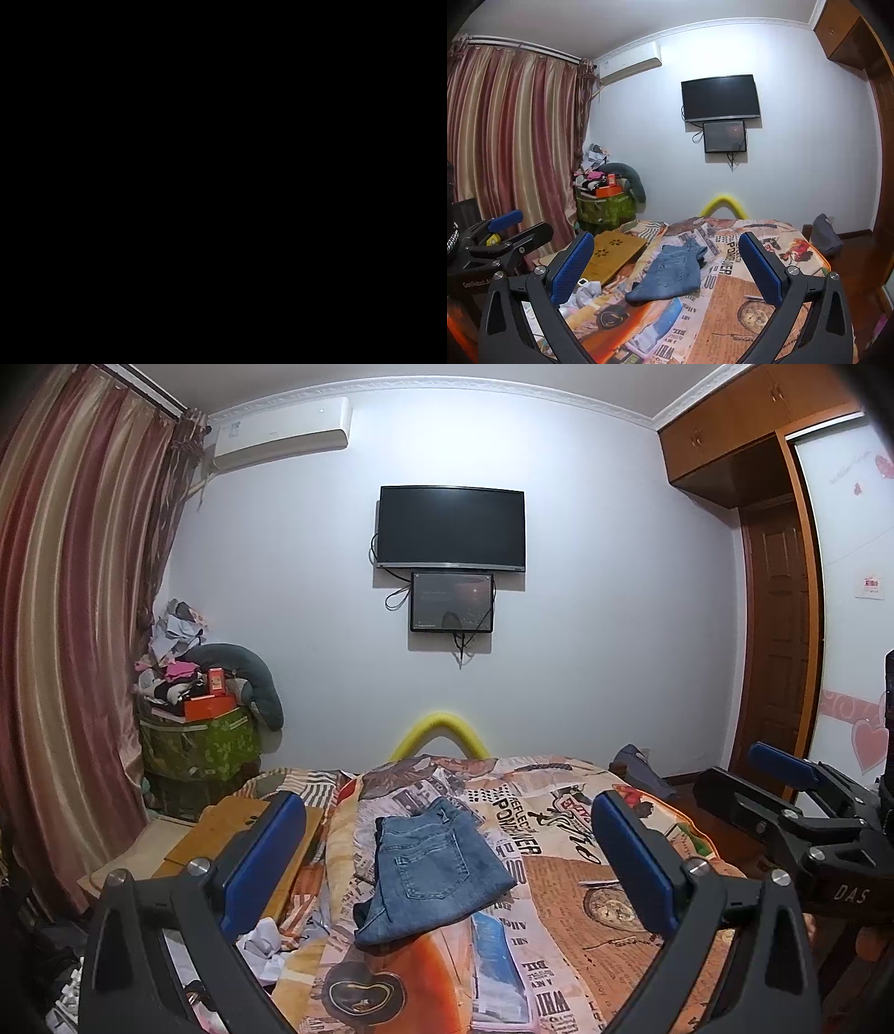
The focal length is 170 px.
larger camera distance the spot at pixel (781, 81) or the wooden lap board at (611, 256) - The spot at pixel (781, 81).
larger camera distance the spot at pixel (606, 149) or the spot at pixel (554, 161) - The spot at pixel (606, 149).
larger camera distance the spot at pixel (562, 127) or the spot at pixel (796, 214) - The spot at pixel (562, 127).
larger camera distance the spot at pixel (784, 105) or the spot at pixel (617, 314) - The spot at pixel (784, 105).
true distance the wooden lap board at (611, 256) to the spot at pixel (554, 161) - 4 feet.
